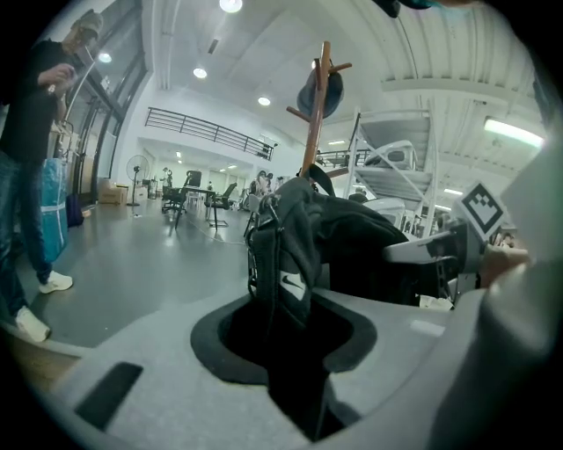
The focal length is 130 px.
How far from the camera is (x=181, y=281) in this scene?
3.220 ft

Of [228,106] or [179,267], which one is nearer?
[179,267]

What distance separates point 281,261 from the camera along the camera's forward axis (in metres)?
0.081

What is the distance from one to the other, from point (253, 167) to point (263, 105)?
2.930 meters

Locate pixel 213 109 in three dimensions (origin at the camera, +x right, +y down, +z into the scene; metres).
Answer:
(-2.786, -4.622, 4.074)

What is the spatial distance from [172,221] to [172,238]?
39.31 inches

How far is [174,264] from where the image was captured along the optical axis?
117.9 centimetres

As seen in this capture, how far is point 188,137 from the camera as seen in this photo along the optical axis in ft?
13.151

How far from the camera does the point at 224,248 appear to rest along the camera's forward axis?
1.803m

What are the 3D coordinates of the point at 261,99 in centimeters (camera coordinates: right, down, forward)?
(-84.0, -518.0, 437.2)

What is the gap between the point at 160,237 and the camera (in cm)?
159.2

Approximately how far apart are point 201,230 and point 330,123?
673.7 centimetres

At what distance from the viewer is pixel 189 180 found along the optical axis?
125.68 inches

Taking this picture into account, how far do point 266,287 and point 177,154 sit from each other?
626.5 cm

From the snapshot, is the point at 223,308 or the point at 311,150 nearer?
the point at 223,308

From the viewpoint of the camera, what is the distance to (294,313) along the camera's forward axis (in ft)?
0.245
